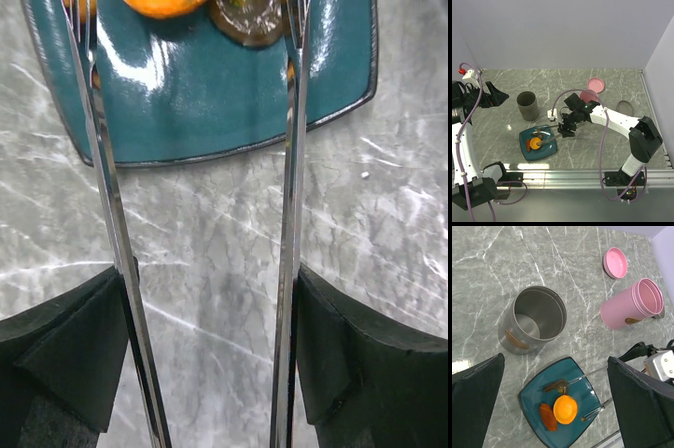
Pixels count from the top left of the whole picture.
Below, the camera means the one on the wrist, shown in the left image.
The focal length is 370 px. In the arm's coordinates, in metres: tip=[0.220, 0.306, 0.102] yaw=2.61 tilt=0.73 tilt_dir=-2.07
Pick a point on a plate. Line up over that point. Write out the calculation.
Plate: pixel (198, 93)
Going straight down, the gripper lands at: (220, 230)
Error right in the picture ≈ -0.012 m
Error up in the picture ≈ 0.081 m
Picture right, in the arm's axes = (cos(yaw), sin(yaw)) = (cos(2.61), sin(2.61)) = (-0.862, 0.507)
Picture up, in the arm's axes = (-sin(yaw), cos(yaw)) = (-0.507, -0.862)
Move = error right * picture right + error up * picture up = -0.012 * (-0.862, 0.507) + 0.081 * (-0.507, -0.862) = (-0.031, -0.076) m
Target = tip + move = (0.220, 0.306) + (-0.031, -0.076) = (0.189, 0.230) m
Length of the move = sqrt((-0.031)^2 + (-0.076)^2) = 0.082 m
Lined up already (within 0.02 m)? 0.082 >= 0.02, so no
